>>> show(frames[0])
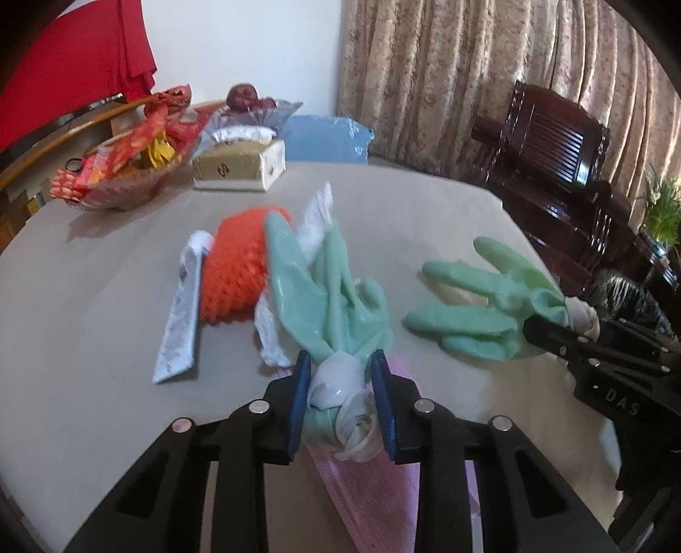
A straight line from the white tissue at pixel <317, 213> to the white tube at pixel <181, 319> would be 119 millimetres long.
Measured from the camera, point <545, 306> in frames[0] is 136 millimetres away.
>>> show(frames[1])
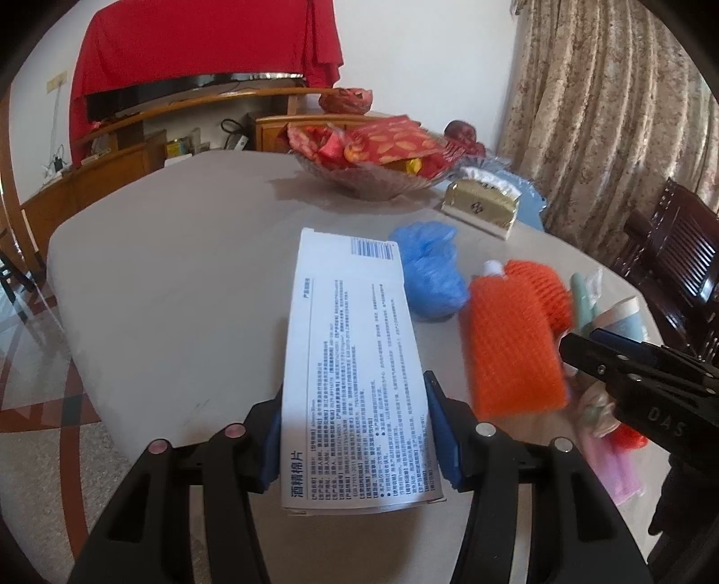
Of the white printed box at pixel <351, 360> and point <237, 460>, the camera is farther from the white printed box at pixel <351, 360>.
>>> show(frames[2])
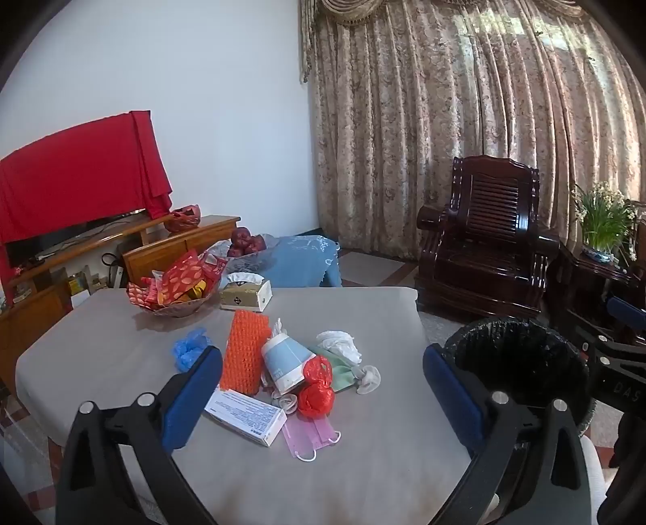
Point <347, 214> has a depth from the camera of 2446 millimetres.
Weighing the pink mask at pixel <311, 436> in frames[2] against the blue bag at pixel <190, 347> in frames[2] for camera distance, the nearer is the pink mask.
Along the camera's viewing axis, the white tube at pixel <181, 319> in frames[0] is 157 millimetres out.
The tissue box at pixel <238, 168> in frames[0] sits 298 millimetres from the camera.
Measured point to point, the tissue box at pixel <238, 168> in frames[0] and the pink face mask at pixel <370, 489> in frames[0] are 358 millimetres apart.
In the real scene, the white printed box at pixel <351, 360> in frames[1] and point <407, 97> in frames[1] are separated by 1991 millimetres, point to point.
